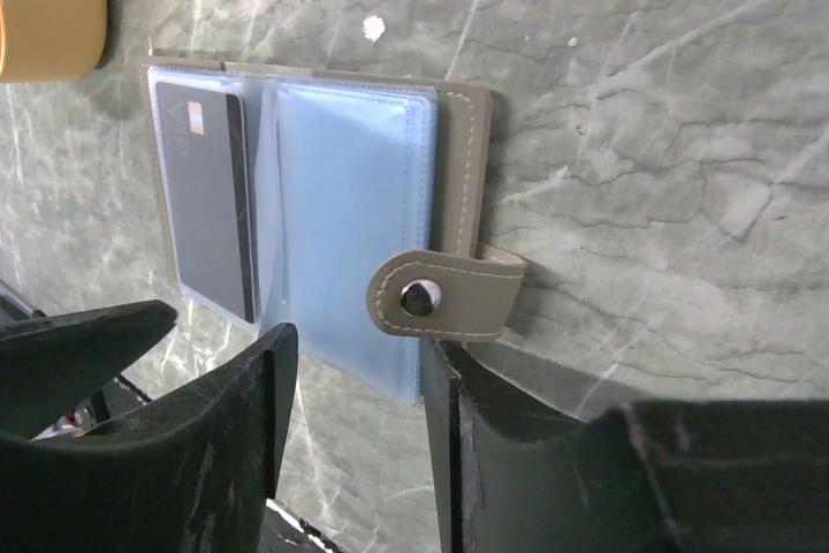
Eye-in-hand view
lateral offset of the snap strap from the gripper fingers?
right by 2.2 centimeters

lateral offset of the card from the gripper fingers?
left by 5.7 centimeters

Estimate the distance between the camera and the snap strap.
12.4 centimeters

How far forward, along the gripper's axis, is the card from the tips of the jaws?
5.9 centimeters

